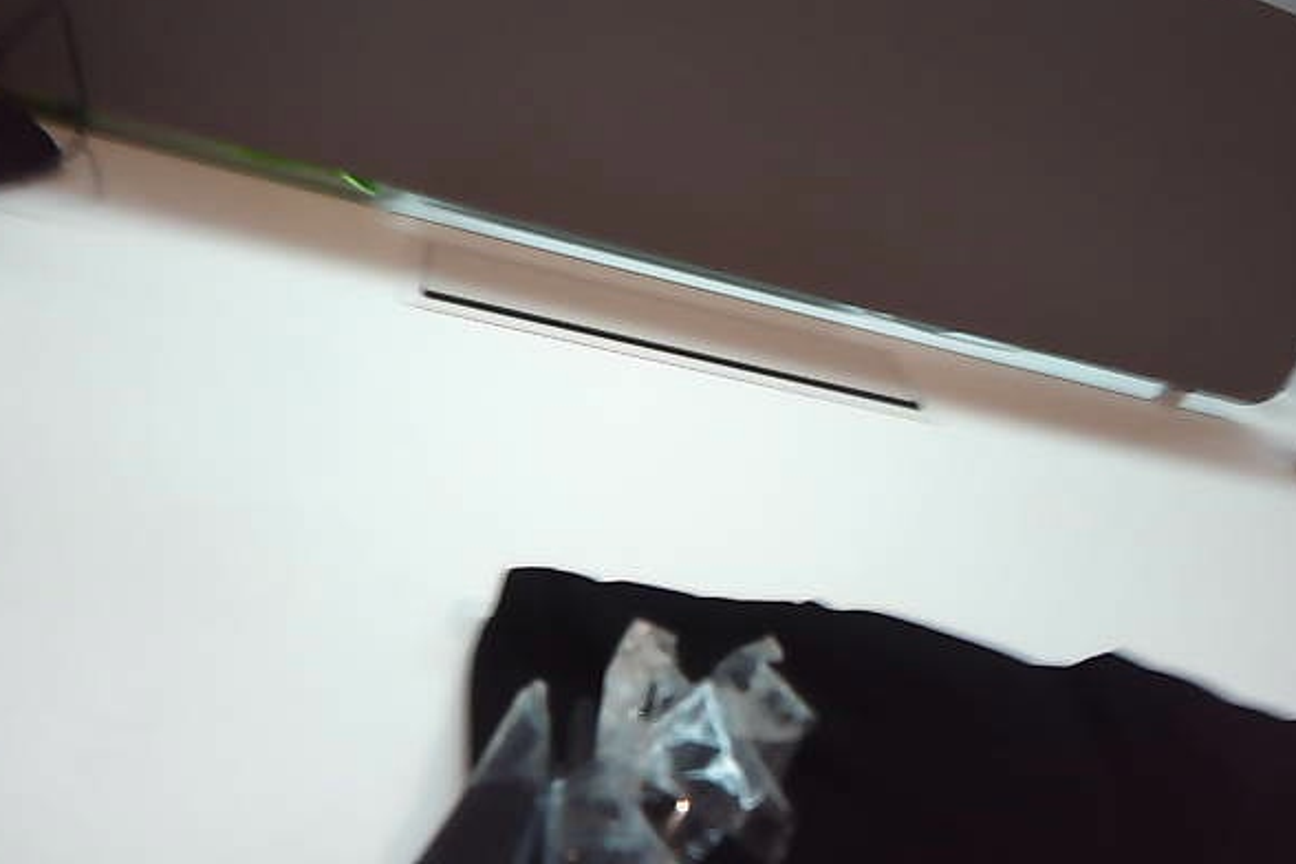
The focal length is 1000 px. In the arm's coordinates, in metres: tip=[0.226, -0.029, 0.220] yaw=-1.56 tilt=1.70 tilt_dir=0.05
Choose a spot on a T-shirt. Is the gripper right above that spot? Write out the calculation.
T-shirt: pixel (992, 754)
Spot straight below the gripper: below the image
Error right in the image ≈ 0.208 m
Error up in the image ≈ 0.250 m
Image right, in the arm's axes = (cos(yaw), sin(yaw)) = (cos(-1.56), sin(-1.56)) = (0.011, -1.000)
Image up, in the arm's axes = (-sin(yaw), cos(yaw)) = (1.000, 0.011)
Move = error right × image right + error up × image up = 0.208 × (0.011, -1.000) + 0.250 × (1.000, 0.011) = (0.252, -0.205) m
Target = tip + move = (0.226, -0.029) + (0.252, -0.205) = (0.478, -0.234) m
Length of the move = √(0.252² + (-0.205)²) = 0.325 m
Lined up (within 0.02 m)? 0.325 ≥ 0.02, so no
